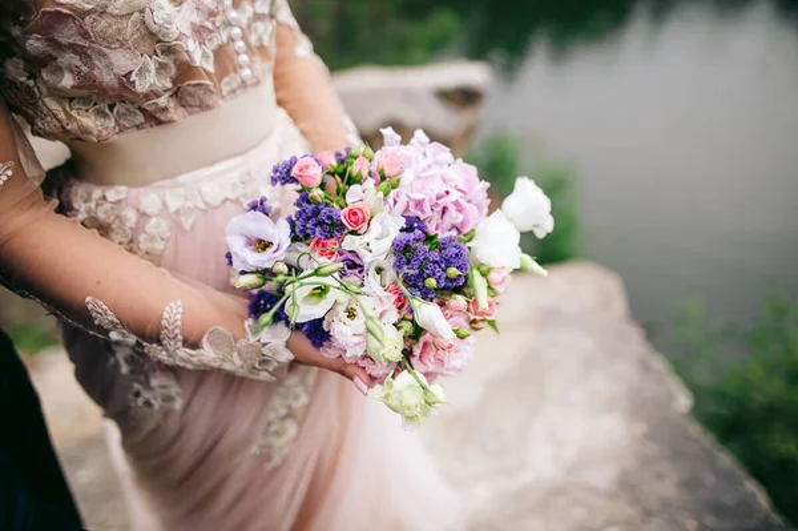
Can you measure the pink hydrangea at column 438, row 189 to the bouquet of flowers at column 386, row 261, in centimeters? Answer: Straight line: 8.1 centimeters.
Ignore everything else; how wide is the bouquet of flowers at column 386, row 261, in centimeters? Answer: 28.6 centimeters
